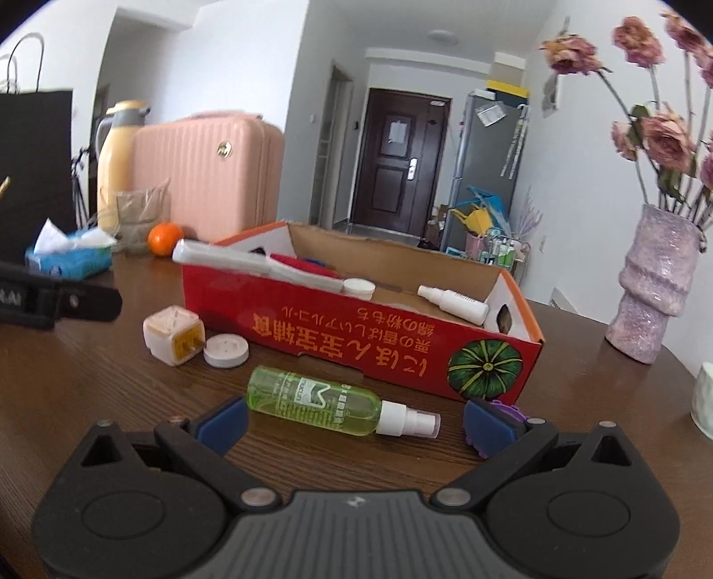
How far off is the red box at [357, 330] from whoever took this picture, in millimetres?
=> ~259 millimetres
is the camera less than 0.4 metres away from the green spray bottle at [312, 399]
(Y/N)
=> Y
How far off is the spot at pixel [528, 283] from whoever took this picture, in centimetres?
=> ~172.6 centimetres
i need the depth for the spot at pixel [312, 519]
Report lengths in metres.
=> ~0.049 metres
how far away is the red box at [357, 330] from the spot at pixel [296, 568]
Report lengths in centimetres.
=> ~22.3 centimetres
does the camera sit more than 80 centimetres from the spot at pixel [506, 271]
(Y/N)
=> N
